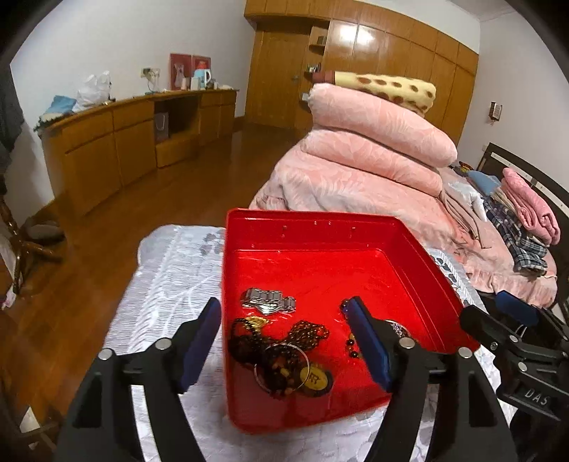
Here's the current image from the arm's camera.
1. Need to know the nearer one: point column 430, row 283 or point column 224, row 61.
point column 430, row 283
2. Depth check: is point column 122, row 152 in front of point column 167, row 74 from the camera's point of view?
Yes.
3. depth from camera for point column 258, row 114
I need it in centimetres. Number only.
334.1
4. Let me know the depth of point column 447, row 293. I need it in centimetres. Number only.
20.3
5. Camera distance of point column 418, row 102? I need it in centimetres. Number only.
63.3
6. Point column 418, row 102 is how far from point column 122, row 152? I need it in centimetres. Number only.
166.4
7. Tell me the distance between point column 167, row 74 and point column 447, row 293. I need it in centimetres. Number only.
254.3
